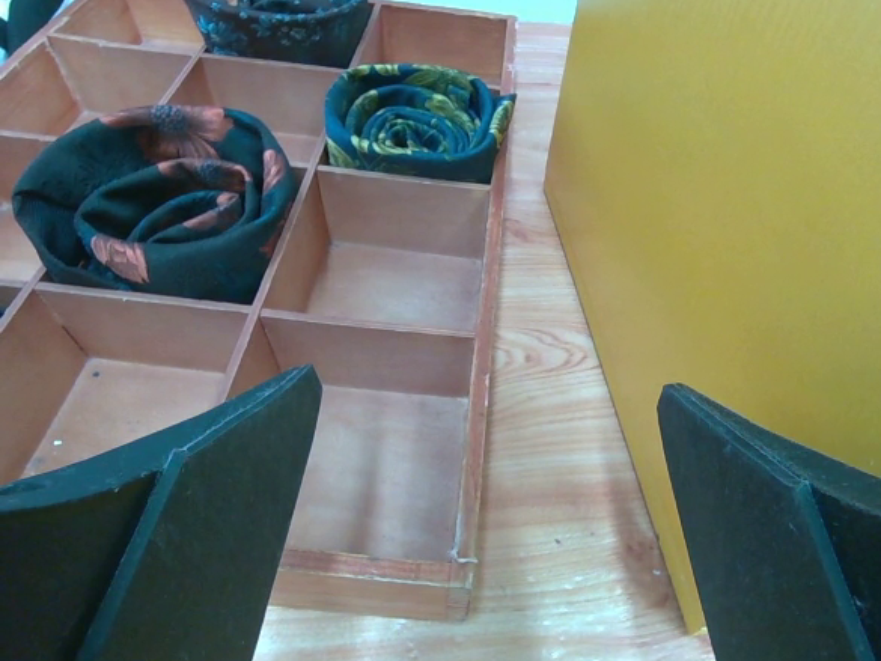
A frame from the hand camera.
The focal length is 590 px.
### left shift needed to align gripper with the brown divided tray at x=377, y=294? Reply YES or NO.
YES

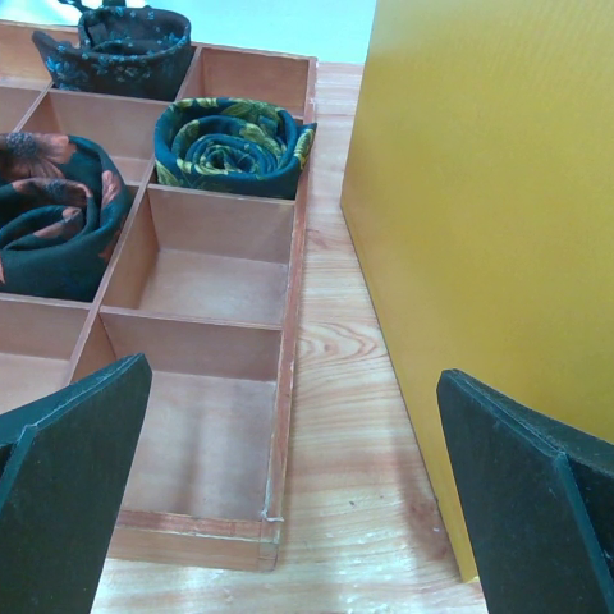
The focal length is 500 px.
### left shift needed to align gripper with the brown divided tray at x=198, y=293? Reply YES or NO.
YES

